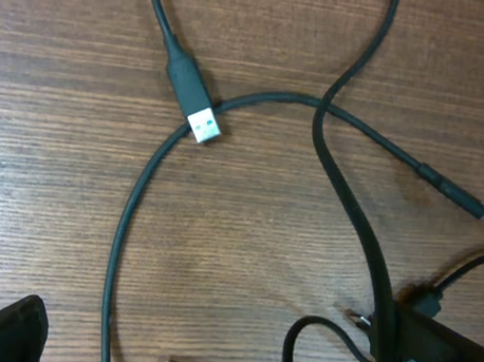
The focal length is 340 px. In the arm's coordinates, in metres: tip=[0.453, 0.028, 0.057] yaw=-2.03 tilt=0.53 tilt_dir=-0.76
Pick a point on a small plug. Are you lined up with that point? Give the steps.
Small plug: at (444, 185)
Going straight down, the gripper lands at: (190, 273)
Offset right in the image ≈ 0.128 m
Offset up in the image ≈ 0.043 m
Image right, in the arm's axes = (cos(yaw), sin(yaw)) = (cos(-2.03), sin(-2.03)) = (-0.443, -0.896)
Image up, in the arm's axes = (-sin(yaw), cos(yaw)) = (0.896, -0.443)
Move = offset right × image right + offset up × image up = 0.128 × (-0.443, -0.896) + 0.043 × (0.896, -0.443) = (-0.018, -0.134) m
Target = tip + move = (0.453, 0.028) + (-0.018, -0.134) = (0.435, -0.106) m
Length of the move = √((-0.018)² + (-0.134)²) = 0.135 m
Lined up (within 0.02 m)? 0.135 ≥ 0.02, so no
